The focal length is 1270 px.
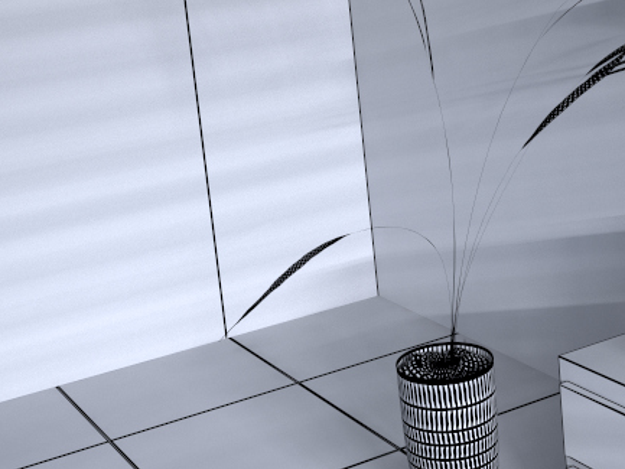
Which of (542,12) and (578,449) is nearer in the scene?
(578,449)

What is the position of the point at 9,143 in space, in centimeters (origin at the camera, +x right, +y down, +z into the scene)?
(-93, -28, 395)

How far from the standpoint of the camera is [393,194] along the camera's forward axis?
4.41 meters

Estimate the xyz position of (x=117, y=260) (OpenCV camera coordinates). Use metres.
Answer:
(-0.63, 0.08, 4.19)

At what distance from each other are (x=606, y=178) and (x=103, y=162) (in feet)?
5.36

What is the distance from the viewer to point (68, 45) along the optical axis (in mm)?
3967

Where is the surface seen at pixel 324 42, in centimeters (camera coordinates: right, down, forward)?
(4, -67, 438)

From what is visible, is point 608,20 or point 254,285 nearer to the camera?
point 608,20

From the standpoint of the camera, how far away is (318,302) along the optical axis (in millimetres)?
4568

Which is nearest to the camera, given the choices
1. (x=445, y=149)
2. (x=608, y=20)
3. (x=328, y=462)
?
(x=608, y=20)

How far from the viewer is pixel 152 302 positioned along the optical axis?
14.0ft

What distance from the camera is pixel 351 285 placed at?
462cm

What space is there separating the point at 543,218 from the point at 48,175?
5.06ft

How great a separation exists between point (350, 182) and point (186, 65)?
2.48ft

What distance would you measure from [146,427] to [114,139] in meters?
0.93

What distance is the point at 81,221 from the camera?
411 cm

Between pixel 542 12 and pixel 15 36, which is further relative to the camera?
pixel 15 36

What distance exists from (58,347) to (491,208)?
1.45 meters

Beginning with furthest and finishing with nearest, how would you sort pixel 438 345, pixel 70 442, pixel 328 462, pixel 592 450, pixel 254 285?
pixel 254 285 > pixel 70 442 > pixel 328 462 > pixel 438 345 > pixel 592 450

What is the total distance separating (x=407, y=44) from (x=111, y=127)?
99 centimetres

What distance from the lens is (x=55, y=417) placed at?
155 inches

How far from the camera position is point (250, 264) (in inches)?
174

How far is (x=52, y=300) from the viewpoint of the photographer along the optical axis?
162 inches
